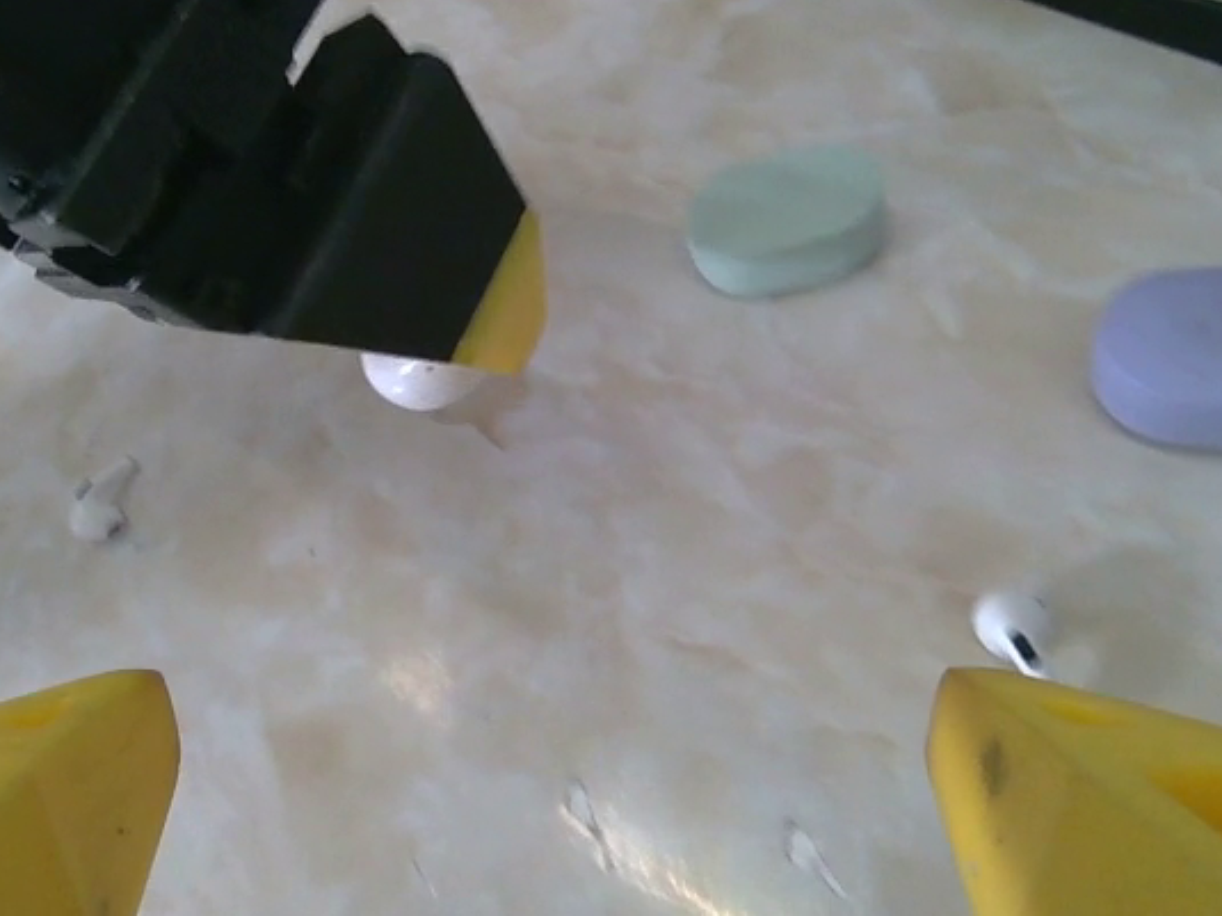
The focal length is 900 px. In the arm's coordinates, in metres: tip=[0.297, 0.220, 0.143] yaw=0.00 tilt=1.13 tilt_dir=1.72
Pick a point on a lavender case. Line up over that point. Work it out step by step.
Lavender case: pixel (1188, 357)
Spot straight below the gripper: (740, 890)
Gap right in the picture ~ 0.119 m
Gap up in the picture ~ 0.097 m
Picture right, in the arm's axes = (cos(yaw), sin(yaw)) = (cos(0.00), sin(0.00)) = (1.000, 0.000)
Picture up, in the arm's axes = (-sin(yaw), cos(yaw)) = (0.000, 1.000)
Move = gap right * picture right + gap up * picture up = 0.119 * (1.000, 0.000) + 0.097 * (0.000, 1.000) = (0.119, 0.097) m
Goal = tip + move = (0.297, 0.220) + (0.119, 0.097) = (0.416, 0.317) m
Distance to move = sqrt(0.119**2 + 0.097**2) = 0.154 m
Already lined up (within 0.02 m)? 0.154 >= 0.02, so no
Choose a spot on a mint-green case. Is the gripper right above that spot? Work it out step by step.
Mint-green case: pixel (789, 220)
Spot straight below the gripper: (740, 890)
Gap right in the picture ~ 0.041 m
Gap up in the picture ~ 0.167 m
Picture right, in the arm's axes = (cos(yaw), sin(yaw)) = (cos(0.00), sin(0.00)) = (1.000, 0.000)
Picture up, in the arm's axes = (-sin(yaw), cos(yaw)) = (0.000, 1.000)
Move = gap right * picture right + gap up * picture up = 0.041 * (1.000, 0.000) + 0.167 * (0.000, 1.000) = (0.041, 0.167) m
Goal = tip + move = (0.297, 0.220) + (0.041, 0.167) = (0.338, 0.387) m
Distance to move = sqrt(0.041**2 + 0.167**2) = 0.172 m
Lined up (within 0.02 m)? 0.172 >= 0.02, so no
